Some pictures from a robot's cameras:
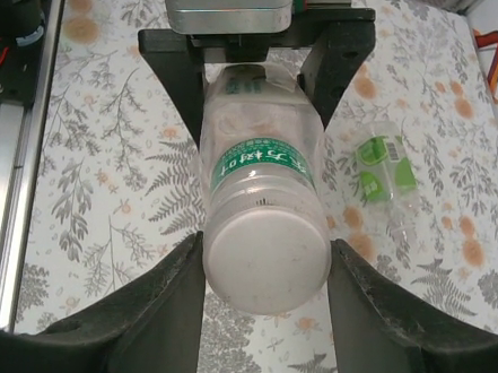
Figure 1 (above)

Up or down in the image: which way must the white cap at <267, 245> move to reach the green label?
Up.
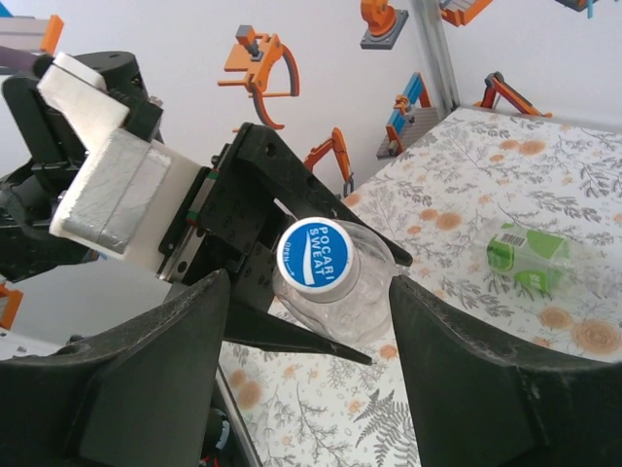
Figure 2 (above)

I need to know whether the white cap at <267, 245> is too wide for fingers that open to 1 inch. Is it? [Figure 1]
Yes.
